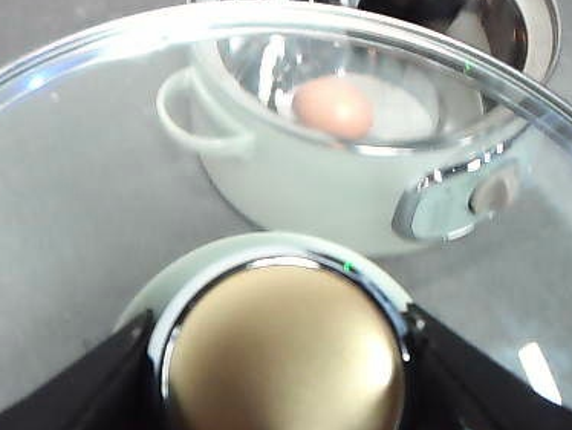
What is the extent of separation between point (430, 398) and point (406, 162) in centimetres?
28.5

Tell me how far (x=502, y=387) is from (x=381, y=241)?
1.138 ft

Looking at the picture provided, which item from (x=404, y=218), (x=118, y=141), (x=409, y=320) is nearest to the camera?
(x=409, y=320)

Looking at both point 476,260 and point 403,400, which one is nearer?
point 403,400

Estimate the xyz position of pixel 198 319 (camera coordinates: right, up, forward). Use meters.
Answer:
(-0.014, -0.016, 0.109)

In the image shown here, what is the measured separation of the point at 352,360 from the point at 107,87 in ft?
1.700

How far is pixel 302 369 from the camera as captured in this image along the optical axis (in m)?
0.105

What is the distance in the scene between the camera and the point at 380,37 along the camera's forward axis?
0.649ft

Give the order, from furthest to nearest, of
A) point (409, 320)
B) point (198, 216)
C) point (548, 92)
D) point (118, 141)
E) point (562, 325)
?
point (118, 141) > point (198, 216) > point (562, 325) > point (548, 92) > point (409, 320)

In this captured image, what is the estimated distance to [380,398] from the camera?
10.5 centimetres

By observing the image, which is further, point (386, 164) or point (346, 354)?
point (386, 164)

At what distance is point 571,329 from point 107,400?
43.6cm

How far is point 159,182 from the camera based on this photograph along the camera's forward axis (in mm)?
527

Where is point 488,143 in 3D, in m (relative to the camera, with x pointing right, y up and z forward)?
(0.112, 0.040, 0.384)

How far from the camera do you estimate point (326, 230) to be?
441 millimetres

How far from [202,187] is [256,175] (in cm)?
9.0

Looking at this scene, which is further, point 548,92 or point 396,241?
point 396,241

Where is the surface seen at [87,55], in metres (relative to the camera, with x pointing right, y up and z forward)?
(-0.053, 0.043, 0.185)

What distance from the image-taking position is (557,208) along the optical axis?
524mm

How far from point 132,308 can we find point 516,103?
12.2cm

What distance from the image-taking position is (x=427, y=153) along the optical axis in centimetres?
37.7

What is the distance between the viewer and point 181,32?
190 millimetres

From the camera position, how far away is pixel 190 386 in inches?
4.15
